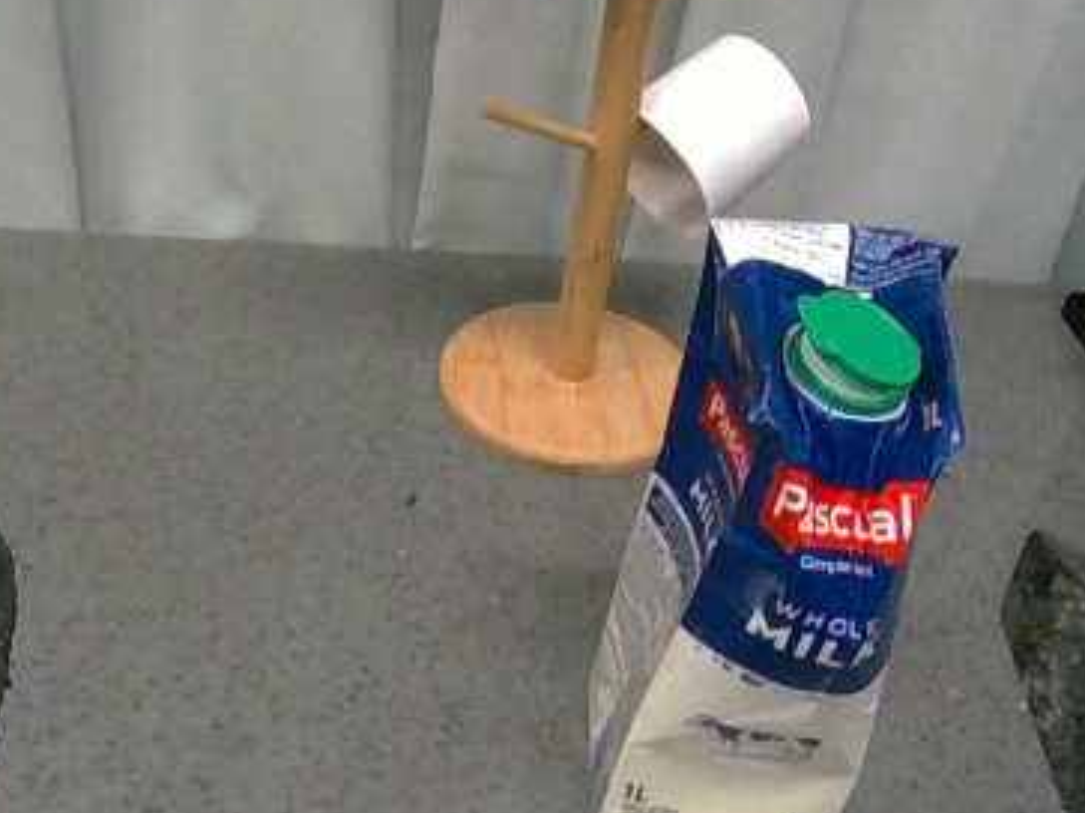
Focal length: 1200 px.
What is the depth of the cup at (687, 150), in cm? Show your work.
True span ~ 9.2 cm
Edge pixels: (638, 202), (775, 60)
Span in pixels = sqrt((775 - 638)**2 + (202 - 60)**2) = 197 px
Distance = focal length * true span / span in pixels = 1200 * 9.2 / 197 = 56.0 cm
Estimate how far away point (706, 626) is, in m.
0.317
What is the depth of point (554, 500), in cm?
52.9
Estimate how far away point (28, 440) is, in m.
0.542
